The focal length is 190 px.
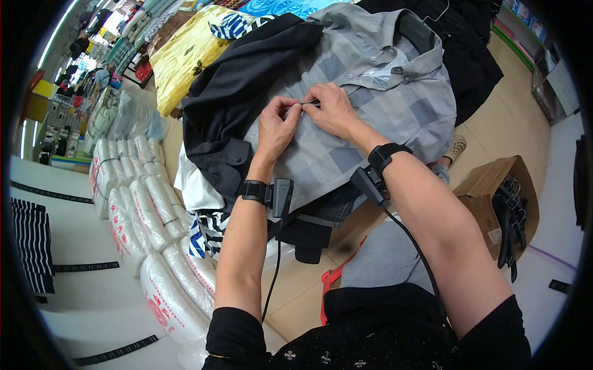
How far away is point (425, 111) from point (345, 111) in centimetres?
17.5

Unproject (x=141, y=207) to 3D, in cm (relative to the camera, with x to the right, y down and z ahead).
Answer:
(-103.5, 16.4, 91.9)

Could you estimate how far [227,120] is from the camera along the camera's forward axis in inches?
15.73

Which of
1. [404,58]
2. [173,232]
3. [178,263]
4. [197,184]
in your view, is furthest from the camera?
[173,232]

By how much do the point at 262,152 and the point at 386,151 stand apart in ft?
0.71

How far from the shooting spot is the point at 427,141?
327mm

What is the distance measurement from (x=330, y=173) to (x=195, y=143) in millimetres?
320

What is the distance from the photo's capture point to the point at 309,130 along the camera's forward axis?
1.237ft

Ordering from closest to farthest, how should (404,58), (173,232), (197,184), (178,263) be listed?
(404,58), (197,184), (178,263), (173,232)

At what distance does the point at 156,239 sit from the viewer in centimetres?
89.3

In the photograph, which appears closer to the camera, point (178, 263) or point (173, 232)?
point (178, 263)

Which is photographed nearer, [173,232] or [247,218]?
[247,218]

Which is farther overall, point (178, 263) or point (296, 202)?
point (178, 263)

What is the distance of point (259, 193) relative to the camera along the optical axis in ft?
1.05

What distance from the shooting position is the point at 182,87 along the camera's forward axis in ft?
1.56

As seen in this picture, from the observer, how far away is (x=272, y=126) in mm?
348

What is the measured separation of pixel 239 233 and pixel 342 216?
29.2 cm

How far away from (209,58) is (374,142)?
1.836ft

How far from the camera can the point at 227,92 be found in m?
0.34

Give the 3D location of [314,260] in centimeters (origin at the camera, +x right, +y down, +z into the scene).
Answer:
(4.7, 24.2, 55.6)

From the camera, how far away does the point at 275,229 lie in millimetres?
525

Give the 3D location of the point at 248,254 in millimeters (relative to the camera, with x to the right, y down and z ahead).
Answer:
(-81, 114, 278)

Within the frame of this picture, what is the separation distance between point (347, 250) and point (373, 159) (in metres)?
0.87
